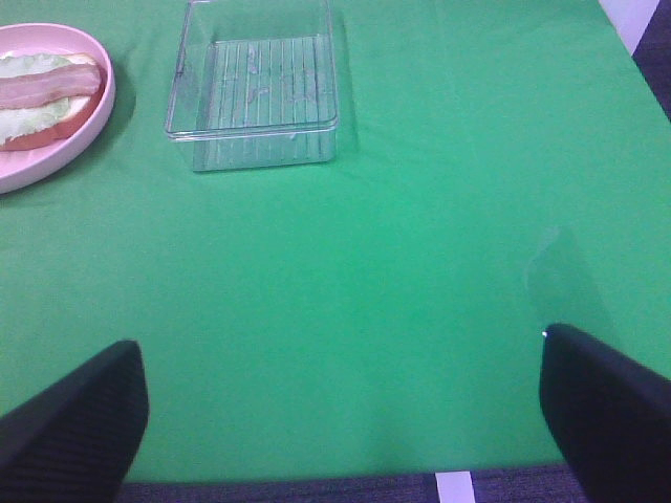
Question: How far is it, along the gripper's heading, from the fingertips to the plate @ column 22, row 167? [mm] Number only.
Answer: 300

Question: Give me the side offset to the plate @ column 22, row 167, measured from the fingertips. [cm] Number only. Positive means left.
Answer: 23

